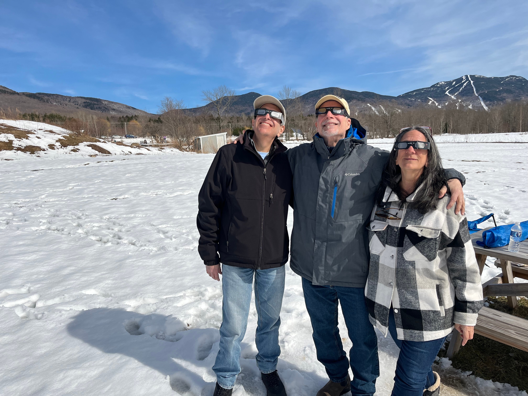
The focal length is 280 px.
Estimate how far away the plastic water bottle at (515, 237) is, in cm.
243.6
